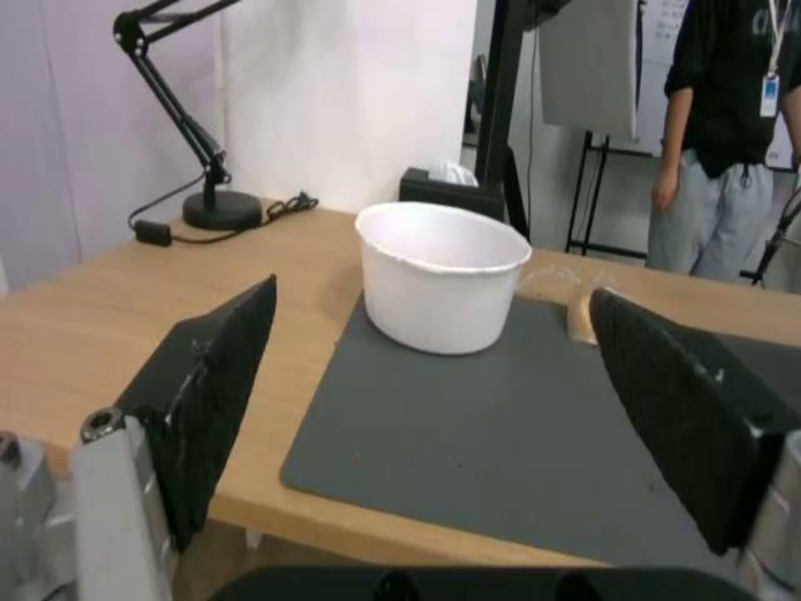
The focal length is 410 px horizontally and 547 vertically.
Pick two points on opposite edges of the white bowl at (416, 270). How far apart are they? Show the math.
True size ≈ 18.3 cm
Edge pixels: (362, 251), (510, 303)
Size in the image = √((510 − 362)² + (303 − 251)²) = 157 px
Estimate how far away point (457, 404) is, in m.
0.418
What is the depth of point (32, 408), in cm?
36.1
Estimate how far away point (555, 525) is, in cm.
31.7
